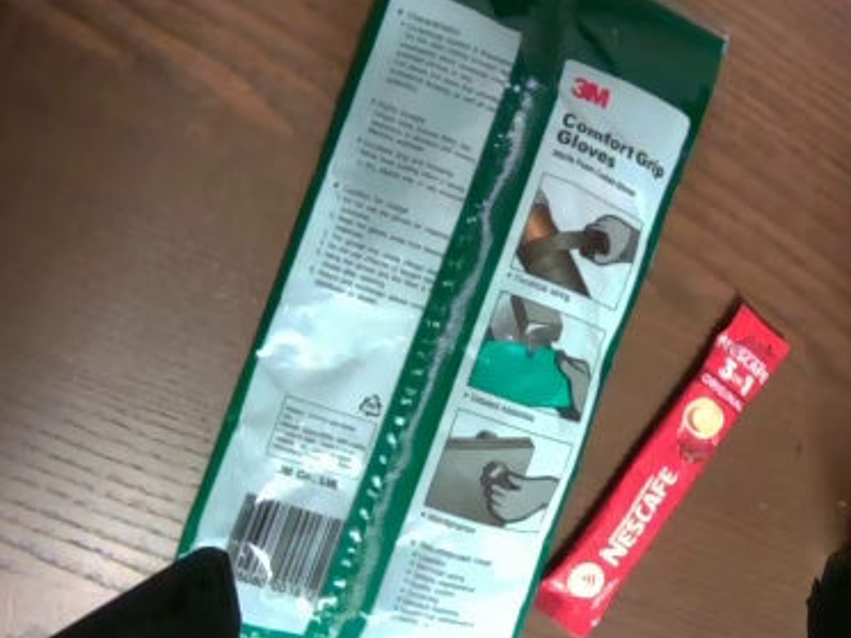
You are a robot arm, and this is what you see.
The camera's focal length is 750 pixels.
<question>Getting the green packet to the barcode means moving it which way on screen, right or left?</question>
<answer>left</answer>
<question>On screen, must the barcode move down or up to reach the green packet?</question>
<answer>up</answer>
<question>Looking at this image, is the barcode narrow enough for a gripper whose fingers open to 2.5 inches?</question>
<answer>Yep</answer>
